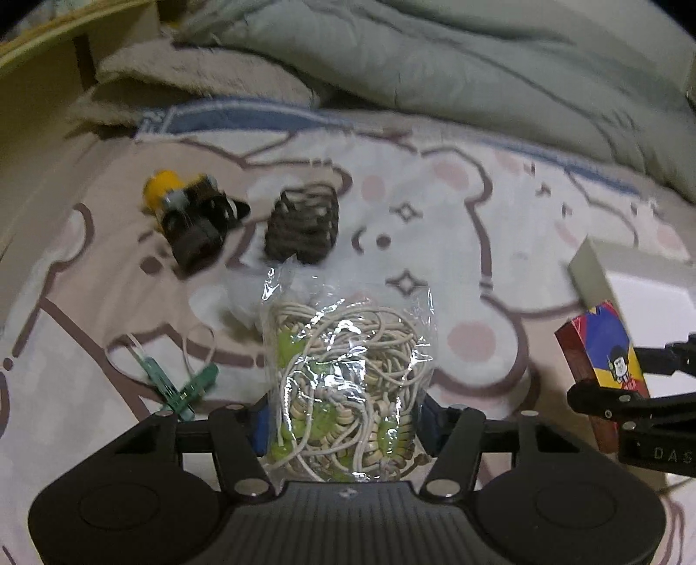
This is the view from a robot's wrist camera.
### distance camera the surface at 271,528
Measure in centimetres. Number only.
4.9

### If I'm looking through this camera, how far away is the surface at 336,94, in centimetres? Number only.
53.2

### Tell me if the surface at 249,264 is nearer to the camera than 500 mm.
Yes

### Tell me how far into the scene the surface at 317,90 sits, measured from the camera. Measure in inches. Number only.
19.4

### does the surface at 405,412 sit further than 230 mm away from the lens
No

